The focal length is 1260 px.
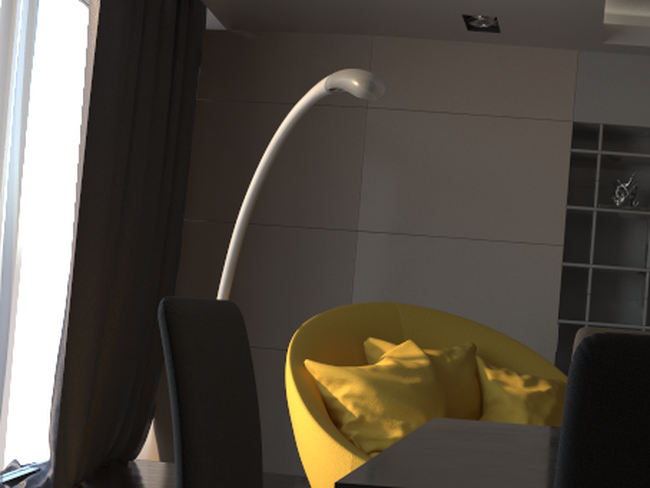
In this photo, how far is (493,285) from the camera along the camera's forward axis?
22.9ft

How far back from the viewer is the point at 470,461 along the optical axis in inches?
70.7

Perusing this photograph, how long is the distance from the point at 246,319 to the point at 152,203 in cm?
99

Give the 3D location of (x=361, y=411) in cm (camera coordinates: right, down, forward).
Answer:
(14, 65, 496)

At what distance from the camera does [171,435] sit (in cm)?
746

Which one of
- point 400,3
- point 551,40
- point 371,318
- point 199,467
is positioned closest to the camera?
point 199,467

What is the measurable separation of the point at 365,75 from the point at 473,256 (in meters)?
2.94

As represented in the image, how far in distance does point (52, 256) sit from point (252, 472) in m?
4.73

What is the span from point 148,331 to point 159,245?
46 cm

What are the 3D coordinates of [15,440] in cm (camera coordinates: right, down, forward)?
(-145, 94, 635)

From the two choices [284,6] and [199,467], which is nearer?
[199,467]

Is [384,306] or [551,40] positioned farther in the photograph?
[551,40]

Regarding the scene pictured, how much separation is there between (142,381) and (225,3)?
206 cm

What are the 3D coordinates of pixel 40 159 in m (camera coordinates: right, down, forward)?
(-1.33, -0.40, 6.44)

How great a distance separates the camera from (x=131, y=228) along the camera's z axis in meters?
6.37

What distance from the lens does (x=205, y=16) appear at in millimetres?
7559

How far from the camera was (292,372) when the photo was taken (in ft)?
16.6

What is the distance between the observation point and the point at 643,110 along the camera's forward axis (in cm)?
688

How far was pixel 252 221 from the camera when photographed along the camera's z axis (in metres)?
7.38

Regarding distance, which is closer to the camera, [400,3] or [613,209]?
[400,3]

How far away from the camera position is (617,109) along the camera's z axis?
272 inches

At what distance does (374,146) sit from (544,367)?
191cm

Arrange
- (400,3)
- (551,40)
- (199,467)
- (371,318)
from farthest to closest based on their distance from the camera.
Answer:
(551,40) > (400,3) > (371,318) > (199,467)
